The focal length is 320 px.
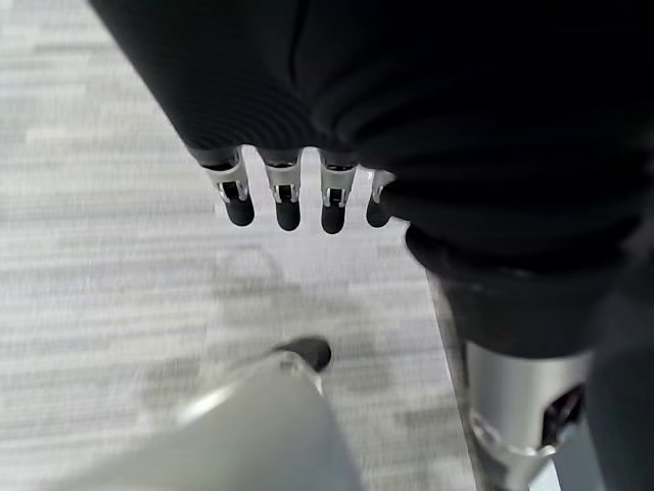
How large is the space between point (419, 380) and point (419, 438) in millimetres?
95

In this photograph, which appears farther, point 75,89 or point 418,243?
point 75,89

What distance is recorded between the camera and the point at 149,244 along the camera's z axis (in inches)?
23.44

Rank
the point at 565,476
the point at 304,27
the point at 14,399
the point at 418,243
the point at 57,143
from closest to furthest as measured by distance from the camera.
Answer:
1. the point at 304,27
2. the point at 418,243
3. the point at 565,476
4. the point at 14,399
5. the point at 57,143

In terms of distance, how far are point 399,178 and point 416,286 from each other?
59.6cm

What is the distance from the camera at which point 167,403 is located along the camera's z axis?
52.0cm

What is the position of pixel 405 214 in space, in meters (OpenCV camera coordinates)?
(0.016, -0.011, 0.071)

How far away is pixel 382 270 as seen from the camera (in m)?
0.641

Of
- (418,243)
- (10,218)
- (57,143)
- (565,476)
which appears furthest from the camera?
(57,143)

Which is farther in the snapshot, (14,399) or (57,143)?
(57,143)

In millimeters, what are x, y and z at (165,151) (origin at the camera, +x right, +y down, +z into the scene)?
(-350, -233, 661)

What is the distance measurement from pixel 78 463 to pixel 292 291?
41.8 cm

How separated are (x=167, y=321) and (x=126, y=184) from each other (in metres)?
0.290

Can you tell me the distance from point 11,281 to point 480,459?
2.432ft

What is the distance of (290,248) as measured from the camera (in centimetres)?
62.9

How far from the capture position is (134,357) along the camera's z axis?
0.534 meters

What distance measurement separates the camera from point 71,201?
60.2 centimetres

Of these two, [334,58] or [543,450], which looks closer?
[334,58]

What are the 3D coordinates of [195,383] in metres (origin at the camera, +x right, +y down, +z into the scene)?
(-0.231, 0.199, 0.535)

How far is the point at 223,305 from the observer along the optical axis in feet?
1.899

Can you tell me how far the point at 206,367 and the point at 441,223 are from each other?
0.569 meters

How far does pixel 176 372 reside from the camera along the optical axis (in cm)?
53.5

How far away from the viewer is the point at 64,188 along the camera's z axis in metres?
0.608
